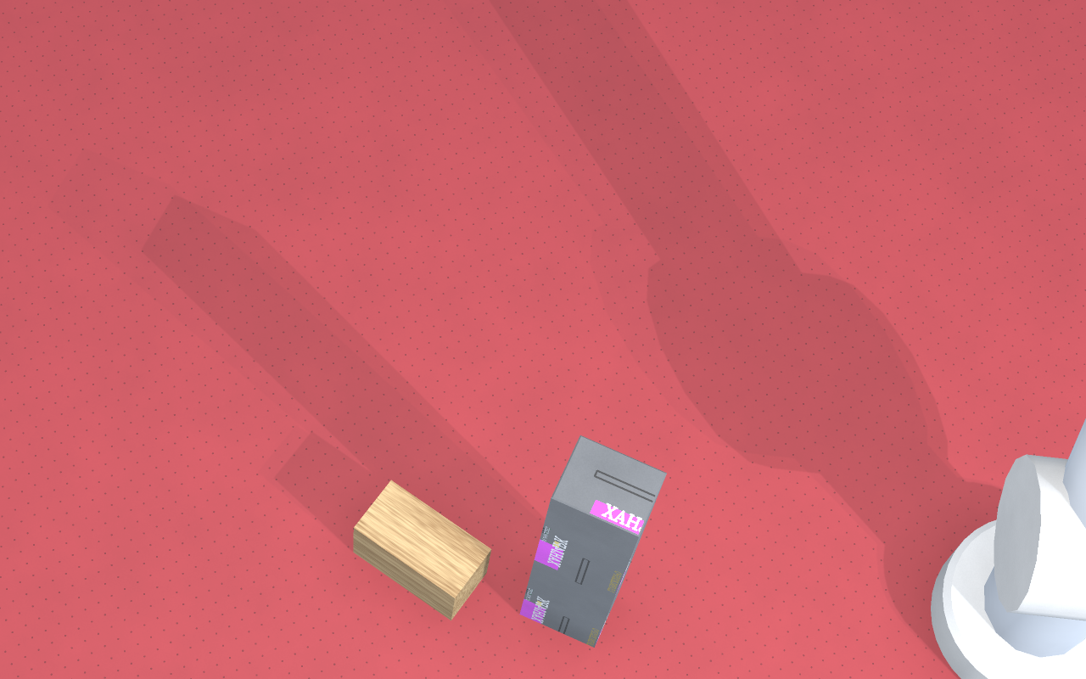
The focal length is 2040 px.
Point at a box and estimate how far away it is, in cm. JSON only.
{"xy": [590, 539], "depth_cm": 105.6}
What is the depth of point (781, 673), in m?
1.211
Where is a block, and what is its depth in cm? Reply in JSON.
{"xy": [421, 550], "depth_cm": 117.6}
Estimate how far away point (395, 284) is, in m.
1.294
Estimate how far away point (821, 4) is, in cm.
141.3
